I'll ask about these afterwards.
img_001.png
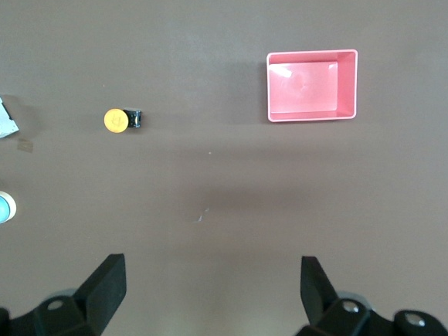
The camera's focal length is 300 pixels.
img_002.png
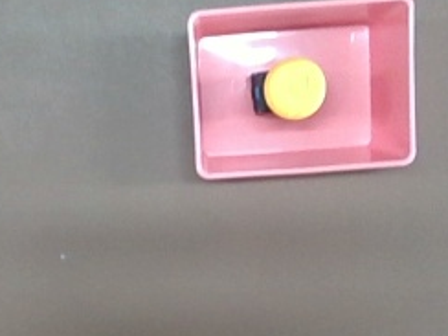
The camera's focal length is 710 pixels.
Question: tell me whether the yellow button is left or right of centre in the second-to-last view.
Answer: left

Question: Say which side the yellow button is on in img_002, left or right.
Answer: right

